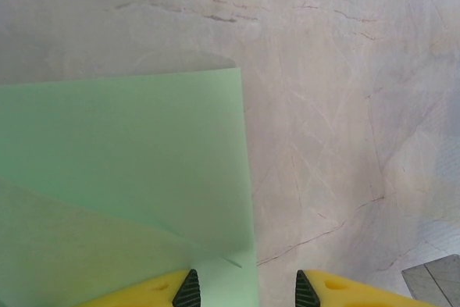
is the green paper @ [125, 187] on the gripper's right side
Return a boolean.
false
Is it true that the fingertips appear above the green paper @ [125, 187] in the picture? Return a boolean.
false
